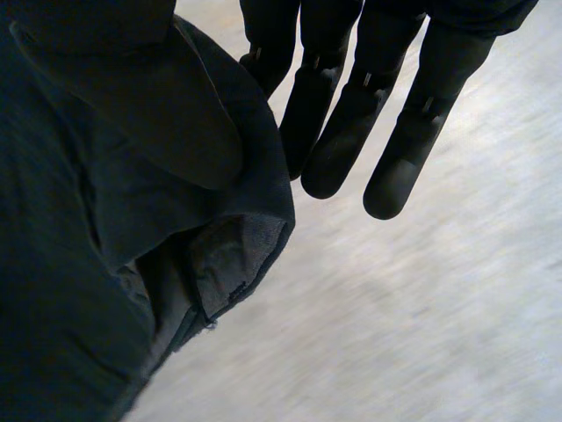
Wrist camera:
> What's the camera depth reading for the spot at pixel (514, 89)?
roughly 0.728 m
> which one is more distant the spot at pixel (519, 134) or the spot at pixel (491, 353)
the spot at pixel (519, 134)
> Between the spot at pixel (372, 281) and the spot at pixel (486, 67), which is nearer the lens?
the spot at pixel (372, 281)
